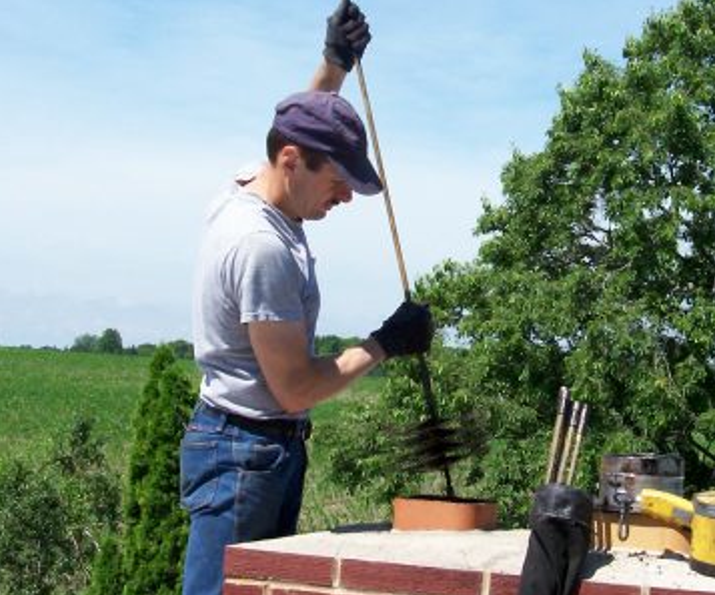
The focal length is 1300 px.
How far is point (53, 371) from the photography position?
5398 cm

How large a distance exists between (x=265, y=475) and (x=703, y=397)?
15.7 meters

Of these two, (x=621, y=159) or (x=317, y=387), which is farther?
(x=621, y=159)

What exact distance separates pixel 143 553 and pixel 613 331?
6.92 meters

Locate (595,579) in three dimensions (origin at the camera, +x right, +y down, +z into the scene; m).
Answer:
(0.42, 0.50, 2.33)

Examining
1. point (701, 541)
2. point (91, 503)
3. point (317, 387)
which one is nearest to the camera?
point (701, 541)

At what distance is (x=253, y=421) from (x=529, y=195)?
55.4ft

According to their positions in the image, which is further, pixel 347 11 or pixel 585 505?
pixel 347 11

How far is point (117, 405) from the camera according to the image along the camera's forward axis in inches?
1672

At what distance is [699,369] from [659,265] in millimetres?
1504

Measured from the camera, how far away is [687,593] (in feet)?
7.36

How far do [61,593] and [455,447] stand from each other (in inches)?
526

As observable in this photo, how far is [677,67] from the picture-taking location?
737 inches

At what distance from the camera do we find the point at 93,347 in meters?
76.2

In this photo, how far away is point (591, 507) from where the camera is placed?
2480 mm

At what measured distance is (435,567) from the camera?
2.40m

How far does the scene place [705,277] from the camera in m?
18.2

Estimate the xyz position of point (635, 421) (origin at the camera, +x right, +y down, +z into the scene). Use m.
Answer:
(3.79, 1.69, 17.71)

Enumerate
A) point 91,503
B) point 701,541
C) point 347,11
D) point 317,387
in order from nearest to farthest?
1. point 701,541
2. point 317,387
3. point 347,11
4. point 91,503

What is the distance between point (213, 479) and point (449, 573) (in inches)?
28.3

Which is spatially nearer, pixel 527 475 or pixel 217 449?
pixel 217 449

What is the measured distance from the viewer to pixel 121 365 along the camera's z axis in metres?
59.8

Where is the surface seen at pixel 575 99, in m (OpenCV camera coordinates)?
(3.28, -2.98, 19.37)
